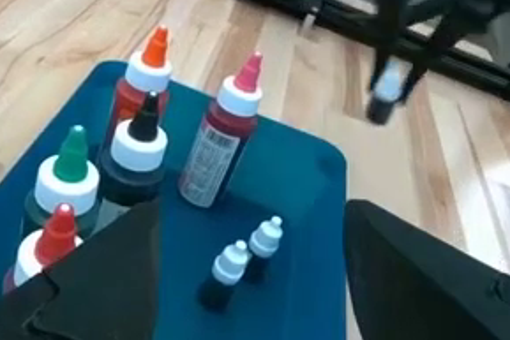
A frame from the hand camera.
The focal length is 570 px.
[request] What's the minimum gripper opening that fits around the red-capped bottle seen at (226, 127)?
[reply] 3.1 centimeters
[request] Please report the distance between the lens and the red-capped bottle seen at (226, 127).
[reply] 37.1 centimeters
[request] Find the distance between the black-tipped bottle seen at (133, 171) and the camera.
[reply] 29.6 centimeters
